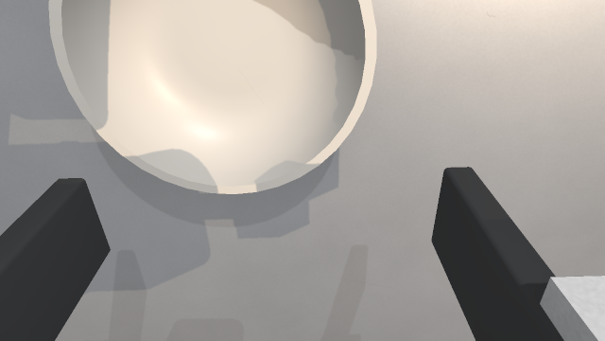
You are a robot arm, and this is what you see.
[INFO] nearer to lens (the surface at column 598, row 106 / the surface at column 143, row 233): The surface at column 598, row 106.
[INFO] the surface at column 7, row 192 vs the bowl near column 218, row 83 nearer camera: The bowl near column 218, row 83.
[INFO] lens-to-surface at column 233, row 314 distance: 19 centimetres.
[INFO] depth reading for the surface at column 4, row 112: 14 centimetres.
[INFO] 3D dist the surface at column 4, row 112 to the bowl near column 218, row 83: 8 centimetres.
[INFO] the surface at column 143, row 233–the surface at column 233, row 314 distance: 6 centimetres.
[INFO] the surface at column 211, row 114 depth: 13 centimetres.
